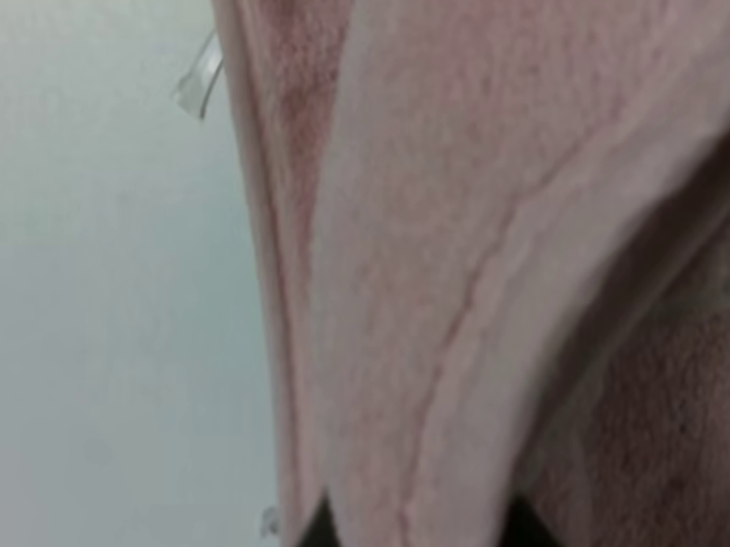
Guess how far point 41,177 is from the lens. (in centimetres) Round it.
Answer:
22cm
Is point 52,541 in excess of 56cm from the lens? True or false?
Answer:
false
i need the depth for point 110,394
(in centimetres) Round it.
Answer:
23cm
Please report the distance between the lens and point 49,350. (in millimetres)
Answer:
233mm
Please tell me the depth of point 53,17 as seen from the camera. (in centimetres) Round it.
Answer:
22cm
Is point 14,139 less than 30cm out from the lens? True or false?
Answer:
true
